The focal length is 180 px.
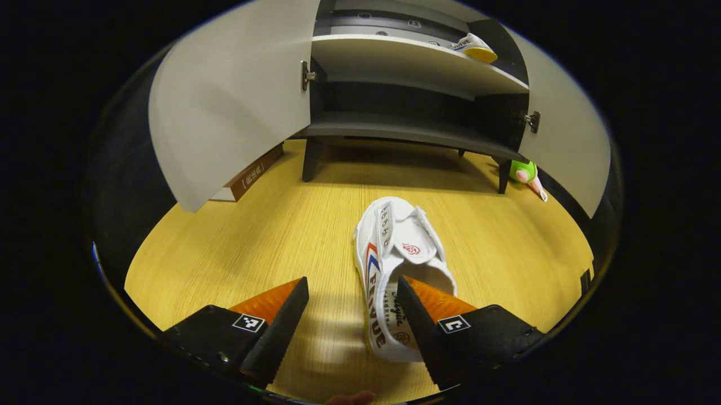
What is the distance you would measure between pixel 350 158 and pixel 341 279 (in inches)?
14.02

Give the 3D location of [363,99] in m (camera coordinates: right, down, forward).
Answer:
(0.012, -0.346, 0.444)

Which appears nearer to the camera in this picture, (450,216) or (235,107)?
(235,107)

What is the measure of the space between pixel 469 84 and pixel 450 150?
31.7 cm

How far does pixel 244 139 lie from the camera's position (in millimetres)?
121

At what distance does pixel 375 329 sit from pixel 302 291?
0.228 ft

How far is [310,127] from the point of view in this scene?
0.258 m

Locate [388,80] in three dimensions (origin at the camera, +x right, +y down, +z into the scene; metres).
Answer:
(0.084, -0.400, 0.394)

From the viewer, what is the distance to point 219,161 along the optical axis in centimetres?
9.8

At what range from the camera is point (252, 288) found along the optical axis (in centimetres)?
16.2

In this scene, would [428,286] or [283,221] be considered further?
[283,221]

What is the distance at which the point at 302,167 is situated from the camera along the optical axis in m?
0.409

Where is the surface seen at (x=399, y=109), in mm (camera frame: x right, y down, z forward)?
(120, -320, 460)

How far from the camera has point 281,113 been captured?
0.557ft

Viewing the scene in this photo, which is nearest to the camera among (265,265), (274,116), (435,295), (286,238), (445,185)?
(435,295)

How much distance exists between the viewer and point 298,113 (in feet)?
0.708

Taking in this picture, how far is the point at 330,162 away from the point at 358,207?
0.198 meters

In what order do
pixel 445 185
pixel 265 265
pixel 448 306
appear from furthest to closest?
pixel 445 185 > pixel 265 265 > pixel 448 306

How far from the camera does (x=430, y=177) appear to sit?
0.394m

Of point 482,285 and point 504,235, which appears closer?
point 482,285

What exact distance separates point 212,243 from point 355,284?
22.8 cm

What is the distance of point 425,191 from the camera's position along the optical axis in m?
0.342

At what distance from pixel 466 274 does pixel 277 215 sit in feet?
0.968
